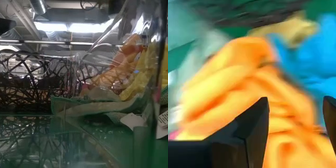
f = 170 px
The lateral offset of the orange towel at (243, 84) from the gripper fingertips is 2 inches to the left.
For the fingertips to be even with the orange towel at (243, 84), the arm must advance 5 inches.
